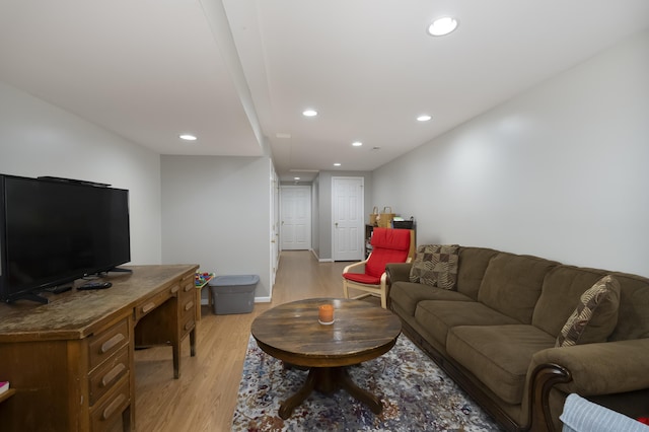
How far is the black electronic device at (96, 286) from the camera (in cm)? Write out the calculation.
Edge pixels: (76, 287), (112, 285)
True size: about 21.2 cm
Apparent size = sqrt((112 - 76)^2 + (287 - 285)^2) = 36 px
Focal length: about 270 px
Distance = focal length * true size / apparent size = 270 * 21.2 / 36 = 159.0 cm
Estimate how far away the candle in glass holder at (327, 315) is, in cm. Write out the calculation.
Edge pixels: (326, 303), (326, 325)
True size: about 14.7 cm
Apparent size = 325 - 303 = 22 px
Distance = focal length * true size / apparent size = 270 * 14.7 / 22 = 180.4 cm
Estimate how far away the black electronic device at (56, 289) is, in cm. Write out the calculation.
Edge pixels: (43, 291), (73, 285)
True size: about 17.6 cm
Apparent size = sqrt((73 - 43)^2 + (291 - 285)^2) = 31 px
Distance = focal length * true size / apparent size = 270 * 17.6 / 31 = 153.3 cm
